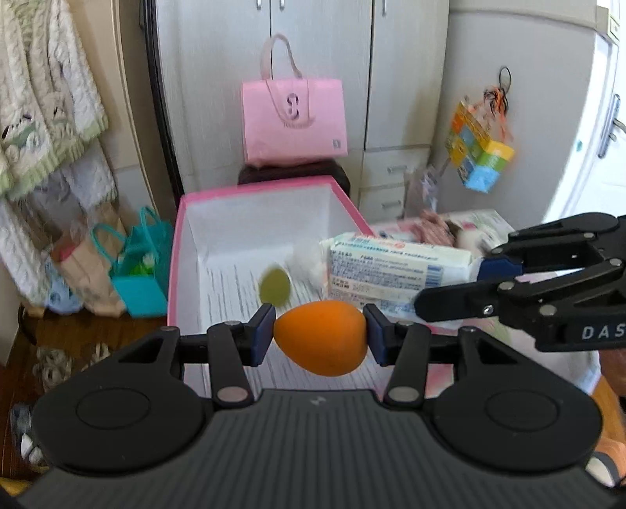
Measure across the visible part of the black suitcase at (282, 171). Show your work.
Real size ≈ 34.9 cm
Edge pixels: (244, 167), (347, 178)
Apparent size = √((347 - 244)² + (178 - 167)²) = 104 px
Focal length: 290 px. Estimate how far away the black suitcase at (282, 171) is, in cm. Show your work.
Depth = focal length × real size / apparent size = 290 × 34.9 / 104 = 97.3 cm
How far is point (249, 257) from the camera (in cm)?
41.6
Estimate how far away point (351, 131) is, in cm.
105.2
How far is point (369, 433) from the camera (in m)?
0.047
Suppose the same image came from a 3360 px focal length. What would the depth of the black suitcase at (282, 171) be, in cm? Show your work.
Depth = focal length × real size / apparent size = 3360 × 34.9 / 104 = 1127.5 cm
